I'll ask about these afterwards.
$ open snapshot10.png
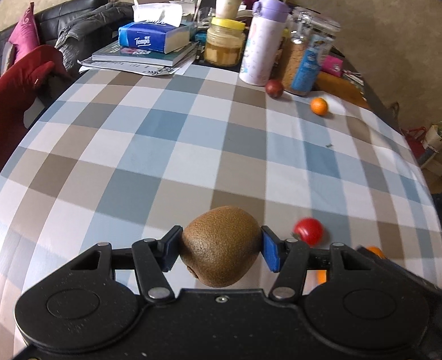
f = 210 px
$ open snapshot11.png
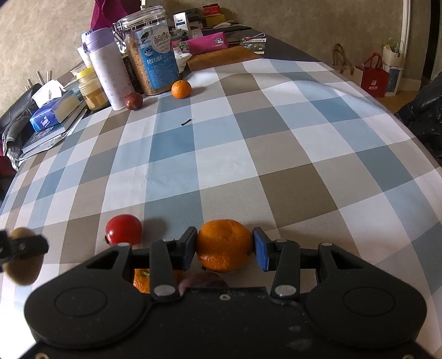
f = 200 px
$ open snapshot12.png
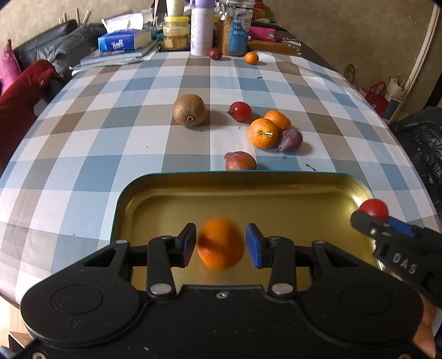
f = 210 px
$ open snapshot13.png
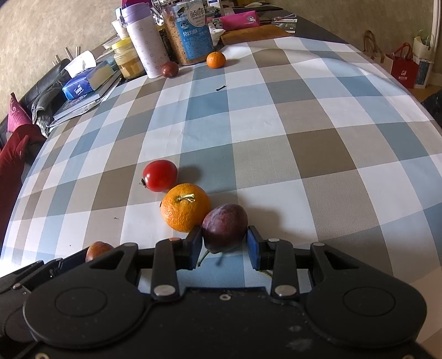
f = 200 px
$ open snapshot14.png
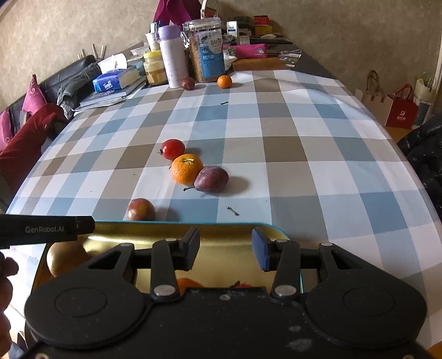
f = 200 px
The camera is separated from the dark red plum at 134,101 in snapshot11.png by 34.9 cm.
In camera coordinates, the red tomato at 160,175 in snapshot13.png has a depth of 19.8 cm.
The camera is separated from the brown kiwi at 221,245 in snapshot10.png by 12.0 cm.
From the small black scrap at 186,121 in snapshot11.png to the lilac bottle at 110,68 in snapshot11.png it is 21.8 cm.
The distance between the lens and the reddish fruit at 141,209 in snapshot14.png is 22.2 cm.
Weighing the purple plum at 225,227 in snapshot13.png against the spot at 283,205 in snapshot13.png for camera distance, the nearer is the purple plum at 225,227 in snapshot13.png.
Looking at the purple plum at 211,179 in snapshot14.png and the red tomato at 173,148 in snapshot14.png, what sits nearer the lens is the purple plum.
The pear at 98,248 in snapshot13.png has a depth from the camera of 15.1 cm.
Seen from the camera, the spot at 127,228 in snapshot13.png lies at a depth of 19.7 cm.
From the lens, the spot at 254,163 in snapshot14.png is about 29.4 cm away.
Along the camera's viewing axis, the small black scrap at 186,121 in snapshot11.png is 30.1 cm out.
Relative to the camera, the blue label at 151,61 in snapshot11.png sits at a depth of 33.3 cm.
